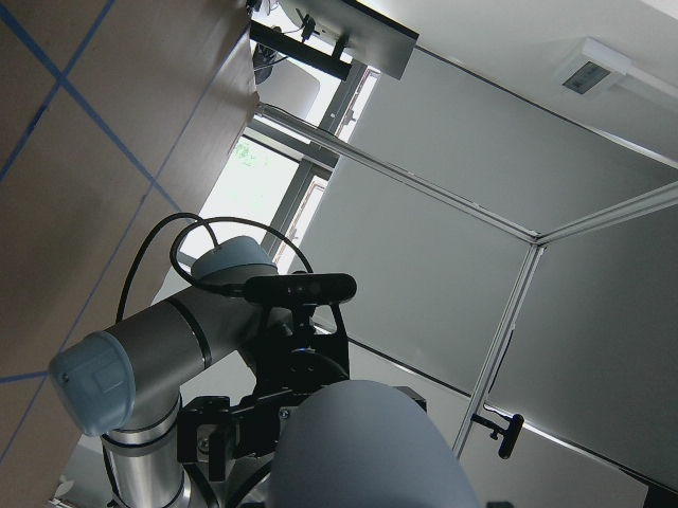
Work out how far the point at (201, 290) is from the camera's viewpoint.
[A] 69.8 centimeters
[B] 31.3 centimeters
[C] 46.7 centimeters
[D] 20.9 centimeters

C

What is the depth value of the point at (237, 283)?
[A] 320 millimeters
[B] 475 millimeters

B

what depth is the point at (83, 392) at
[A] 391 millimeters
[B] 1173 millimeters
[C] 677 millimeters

A

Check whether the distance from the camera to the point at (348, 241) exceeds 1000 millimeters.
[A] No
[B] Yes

B

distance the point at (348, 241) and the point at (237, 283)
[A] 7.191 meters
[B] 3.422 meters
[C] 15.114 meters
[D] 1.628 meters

D

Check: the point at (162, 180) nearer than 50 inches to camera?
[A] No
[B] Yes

B

